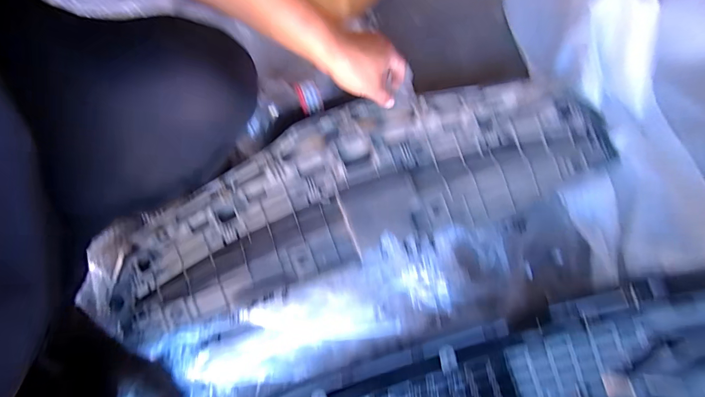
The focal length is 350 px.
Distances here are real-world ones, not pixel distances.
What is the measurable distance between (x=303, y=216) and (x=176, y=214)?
212 mm

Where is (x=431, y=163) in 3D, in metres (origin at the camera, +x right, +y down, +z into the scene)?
(0.149, -0.066, 0.659)

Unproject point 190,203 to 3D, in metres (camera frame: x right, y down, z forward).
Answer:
(-0.273, 0.008, 0.583)

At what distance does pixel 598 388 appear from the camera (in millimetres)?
540

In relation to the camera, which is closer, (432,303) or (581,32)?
(432,303)

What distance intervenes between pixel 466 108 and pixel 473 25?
0.716 ft

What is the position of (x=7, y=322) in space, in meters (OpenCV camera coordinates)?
(-0.184, 0.066, 0.186)

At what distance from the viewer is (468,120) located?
0.641 meters

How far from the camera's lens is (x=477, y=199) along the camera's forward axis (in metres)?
0.648

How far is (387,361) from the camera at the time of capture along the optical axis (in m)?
0.544

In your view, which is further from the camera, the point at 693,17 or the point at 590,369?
the point at 693,17

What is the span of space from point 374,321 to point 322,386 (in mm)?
128

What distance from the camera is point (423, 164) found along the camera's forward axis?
2.158 ft

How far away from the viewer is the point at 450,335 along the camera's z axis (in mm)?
546

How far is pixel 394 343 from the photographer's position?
0.565 m

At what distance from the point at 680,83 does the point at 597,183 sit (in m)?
0.307

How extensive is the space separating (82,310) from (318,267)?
0.413 m

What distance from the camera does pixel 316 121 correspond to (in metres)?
0.578

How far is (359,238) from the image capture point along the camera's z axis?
0.621 metres

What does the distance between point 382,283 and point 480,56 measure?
19.78 inches
